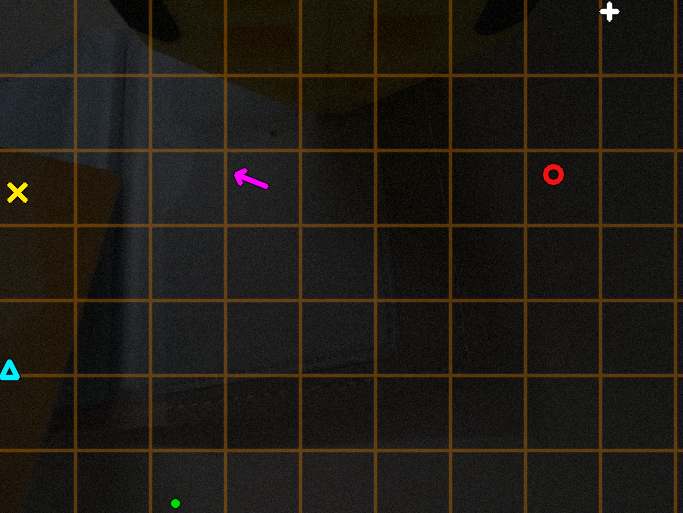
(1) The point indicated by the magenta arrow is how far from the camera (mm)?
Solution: 93
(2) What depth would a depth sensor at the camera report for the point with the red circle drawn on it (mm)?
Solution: 74
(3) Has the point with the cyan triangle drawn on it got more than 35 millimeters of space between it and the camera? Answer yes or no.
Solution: yes
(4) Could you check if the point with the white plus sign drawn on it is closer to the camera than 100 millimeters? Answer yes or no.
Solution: yes
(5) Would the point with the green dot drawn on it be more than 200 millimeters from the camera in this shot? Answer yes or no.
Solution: no
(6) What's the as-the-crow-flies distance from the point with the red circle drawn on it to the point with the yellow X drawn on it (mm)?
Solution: 94
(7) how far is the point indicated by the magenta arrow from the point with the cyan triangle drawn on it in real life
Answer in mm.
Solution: 50
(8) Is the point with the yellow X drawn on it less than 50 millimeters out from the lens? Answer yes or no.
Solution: no
